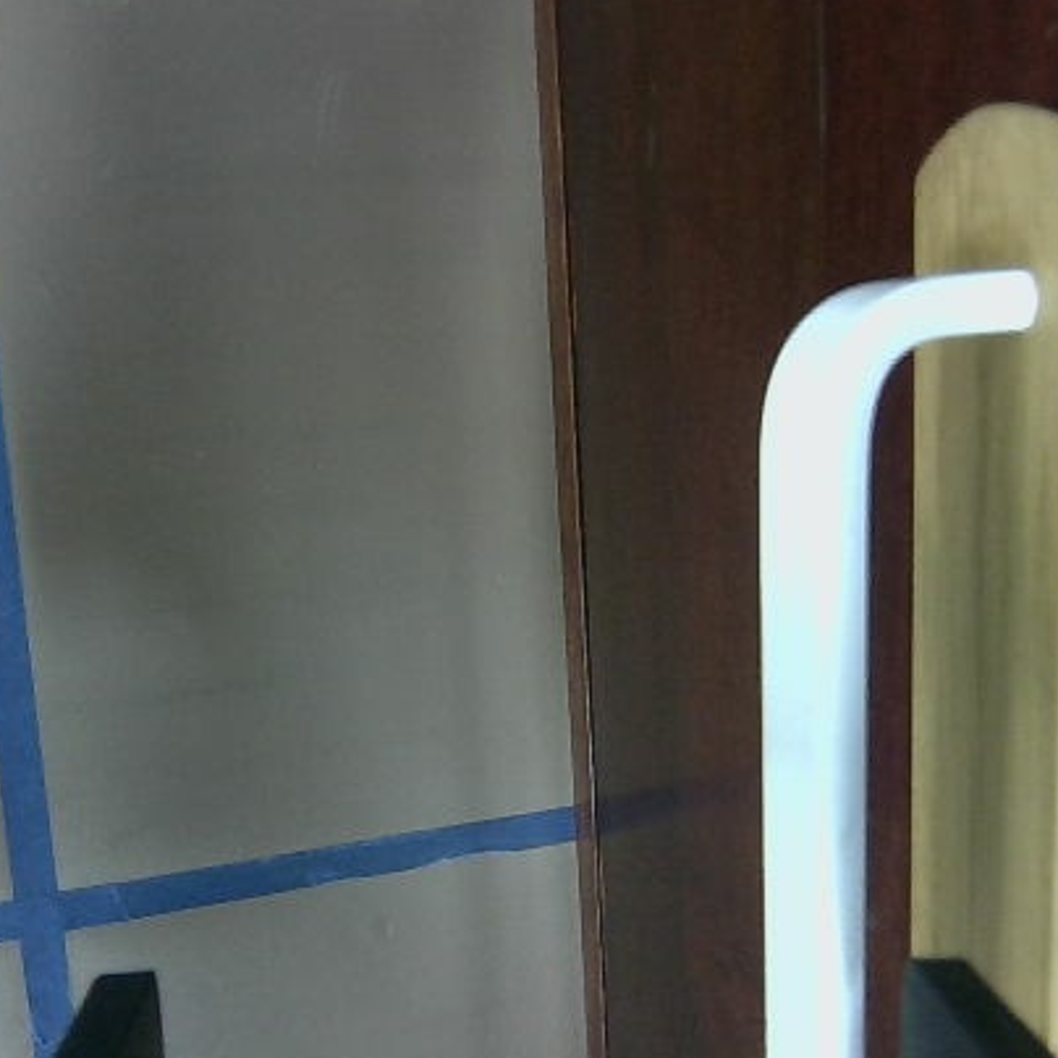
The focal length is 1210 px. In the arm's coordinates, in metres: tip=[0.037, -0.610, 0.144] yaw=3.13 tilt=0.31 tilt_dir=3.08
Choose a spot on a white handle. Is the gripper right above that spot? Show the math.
White handle: at (836, 357)
Where the gripper would land: (299, 719)
Error right in the image ≈ 0.033 m
Error up in the image ≈ 0.082 m
Image right, in the arm's axes = (cos(yaw), sin(yaw)) = (cos(3.13), sin(3.13)) = (-1.000, 0.012)
Image up, in the arm's axes = (-sin(yaw), cos(yaw)) = (-0.012, -1.000)
Move = error right × image right + error up × image up = 0.033 × (-1.000, 0.012) + 0.082 × (-0.012, -1.000) = (-0.034, -0.082) m
Goal = tip + move = (0.037, -0.610) + (-0.034, -0.082) = (0.003, -0.692) m
Distance to move = √((-0.034)² + (-0.082)²) = 0.089 m
Lined up (within 0.02 m)? 0.089 ≥ 0.02, so no
